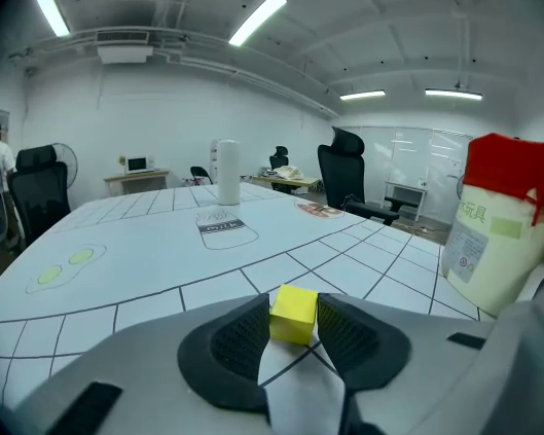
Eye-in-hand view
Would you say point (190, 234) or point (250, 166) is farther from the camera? point (250, 166)
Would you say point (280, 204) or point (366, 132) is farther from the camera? point (366, 132)
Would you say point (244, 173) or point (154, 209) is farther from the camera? point (244, 173)
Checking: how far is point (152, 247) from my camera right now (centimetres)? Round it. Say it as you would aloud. twenty-one centimetres
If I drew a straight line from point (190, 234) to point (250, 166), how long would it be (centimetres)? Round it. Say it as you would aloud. three hundred eighty-eight centimetres
